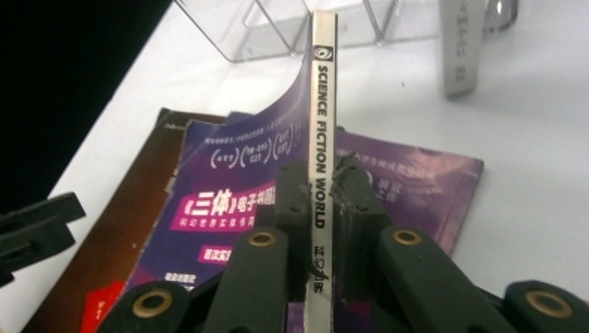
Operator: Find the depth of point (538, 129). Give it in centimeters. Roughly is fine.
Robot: 16 cm
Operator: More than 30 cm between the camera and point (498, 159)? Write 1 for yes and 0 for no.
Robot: 0
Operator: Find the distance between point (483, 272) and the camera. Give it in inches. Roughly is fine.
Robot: 5 in
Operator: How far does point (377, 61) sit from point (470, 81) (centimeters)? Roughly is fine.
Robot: 7 cm
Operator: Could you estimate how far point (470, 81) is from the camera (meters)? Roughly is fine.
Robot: 0.17 m
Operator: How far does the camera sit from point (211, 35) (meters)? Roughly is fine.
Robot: 0.30 m
